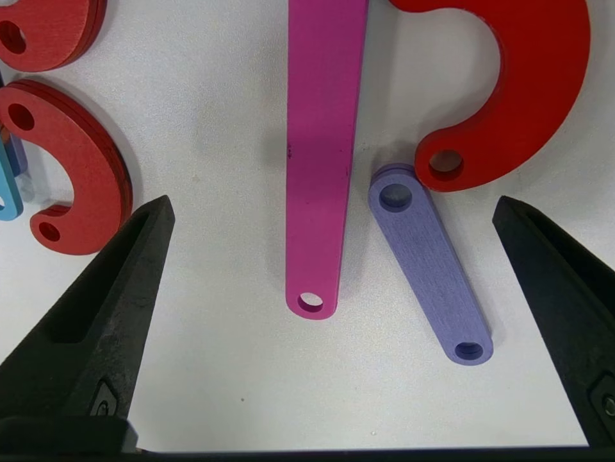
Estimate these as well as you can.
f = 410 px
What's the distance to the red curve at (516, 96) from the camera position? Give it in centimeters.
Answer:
about 10.7 cm
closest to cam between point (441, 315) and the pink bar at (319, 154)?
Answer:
the pink bar at (319, 154)
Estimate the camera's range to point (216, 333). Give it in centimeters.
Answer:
about 19.6 cm
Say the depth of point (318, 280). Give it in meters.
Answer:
about 0.151 m
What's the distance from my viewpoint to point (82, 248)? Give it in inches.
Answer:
about 6.9 in
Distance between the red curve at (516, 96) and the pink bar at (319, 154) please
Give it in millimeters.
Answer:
about 55 mm
